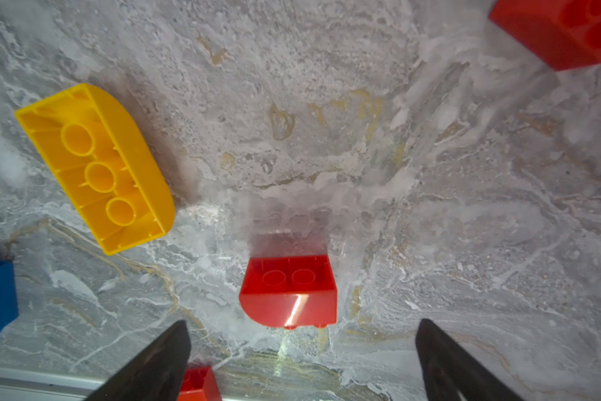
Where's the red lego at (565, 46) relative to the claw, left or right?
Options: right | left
right
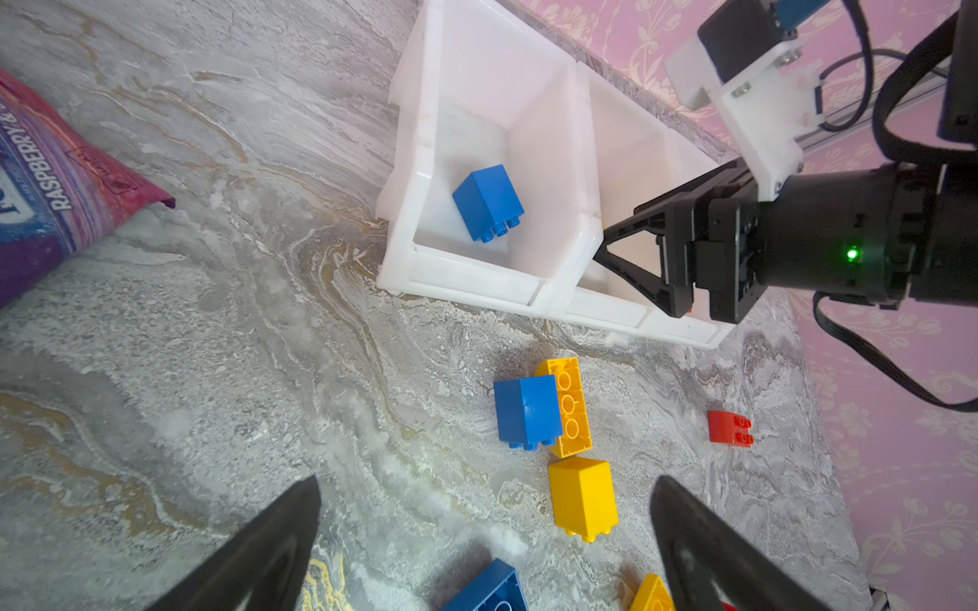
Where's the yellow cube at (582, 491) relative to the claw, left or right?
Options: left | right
right
